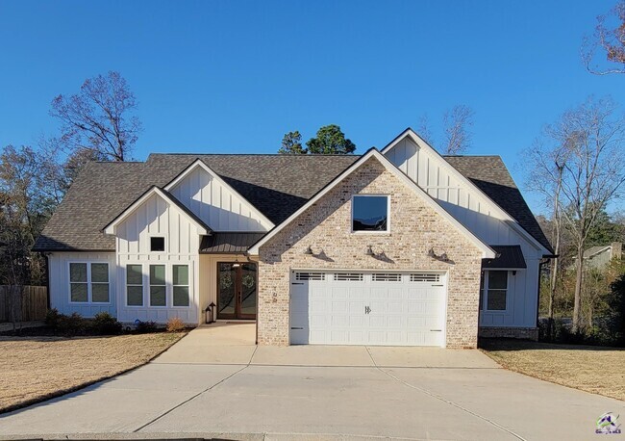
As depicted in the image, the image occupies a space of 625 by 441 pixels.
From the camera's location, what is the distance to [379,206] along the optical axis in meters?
11.6

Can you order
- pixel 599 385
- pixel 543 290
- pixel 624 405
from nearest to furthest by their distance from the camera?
pixel 624 405 → pixel 599 385 → pixel 543 290

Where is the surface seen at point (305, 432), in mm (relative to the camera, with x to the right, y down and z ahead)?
(-105, 3073, 5160)

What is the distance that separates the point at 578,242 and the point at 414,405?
24053 mm

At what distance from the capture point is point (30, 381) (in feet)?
24.5

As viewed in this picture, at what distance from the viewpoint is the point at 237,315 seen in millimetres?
15062

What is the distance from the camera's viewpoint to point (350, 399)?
6762 millimetres

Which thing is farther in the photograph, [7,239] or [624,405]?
[7,239]

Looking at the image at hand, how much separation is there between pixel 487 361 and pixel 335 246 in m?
5.51

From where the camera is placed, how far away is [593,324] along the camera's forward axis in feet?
71.1

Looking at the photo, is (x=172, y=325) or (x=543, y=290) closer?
(x=172, y=325)

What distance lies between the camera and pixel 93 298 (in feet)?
48.1

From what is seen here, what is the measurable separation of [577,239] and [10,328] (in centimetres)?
3382

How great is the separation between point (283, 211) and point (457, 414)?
1112 centimetres

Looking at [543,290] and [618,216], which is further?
[618,216]

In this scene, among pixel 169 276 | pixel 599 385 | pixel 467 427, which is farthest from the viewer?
pixel 169 276

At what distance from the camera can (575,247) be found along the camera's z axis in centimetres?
3128

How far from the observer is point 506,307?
14.0 meters

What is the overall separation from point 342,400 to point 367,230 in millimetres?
5879

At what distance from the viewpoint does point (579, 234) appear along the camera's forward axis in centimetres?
2339

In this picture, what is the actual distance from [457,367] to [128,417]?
7.96 meters

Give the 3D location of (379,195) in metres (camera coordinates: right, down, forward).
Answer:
(2.16, -0.79, 11.52)

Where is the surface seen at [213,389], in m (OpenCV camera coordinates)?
(-2.00, 3.43, 7.23)
